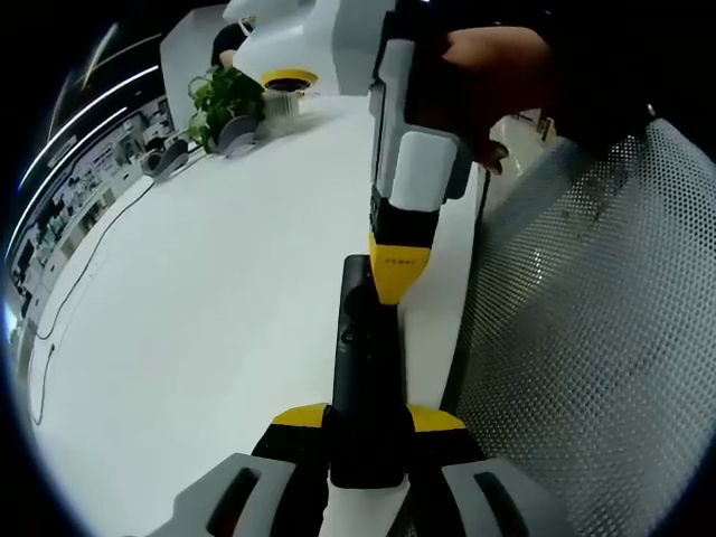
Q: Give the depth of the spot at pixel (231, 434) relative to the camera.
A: The z-distance from the camera to the spot at pixel (231, 434) is 4.3 inches.
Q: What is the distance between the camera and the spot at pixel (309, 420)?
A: Looking through the camera, the spot at pixel (309, 420) is about 3.4 inches away.
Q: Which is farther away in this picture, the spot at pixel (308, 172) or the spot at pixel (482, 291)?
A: Of the spot at pixel (308, 172) and the spot at pixel (482, 291), the one with the larger depth is the spot at pixel (308, 172).
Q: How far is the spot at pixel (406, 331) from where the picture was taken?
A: The distance from the camera to the spot at pixel (406, 331) comes out to 6.1 inches.
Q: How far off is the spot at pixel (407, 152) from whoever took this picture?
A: The spot at pixel (407, 152) appears at a camera distance of 2.8 inches.
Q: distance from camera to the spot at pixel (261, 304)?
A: Relative to the camera, the spot at pixel (261, 304) sits at a depth of 6.6 inches.
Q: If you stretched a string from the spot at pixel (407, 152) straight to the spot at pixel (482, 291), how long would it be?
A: As the crow flies, the spot at pixel (407, 152) to the spot at pixel (482, 291) is 5.5 inches.
